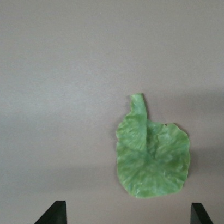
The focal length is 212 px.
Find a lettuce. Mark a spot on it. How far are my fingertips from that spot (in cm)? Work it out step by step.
Where the fingertips would meet: pixel (129, 212), depth ≈ 16.4 cm
Lettuce: pixel (152, 157), depth ≈ 29.9 cm
Ahead = object depth - fingertip depth = 29.9 - 16.4 = 13.5 cm
Right of the fingertips ≈ 2.5 cm
Down from the fingertips ≈ -2.7 cm
Distance = sqrt(ahead^2 + right^2 + down^2) = sqrt(13.5^2 + 2.5^2 + (-2.7)^2) = 14.0 cm
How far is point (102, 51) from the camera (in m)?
0.284
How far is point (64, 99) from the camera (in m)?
0.296
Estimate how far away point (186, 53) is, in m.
0.279
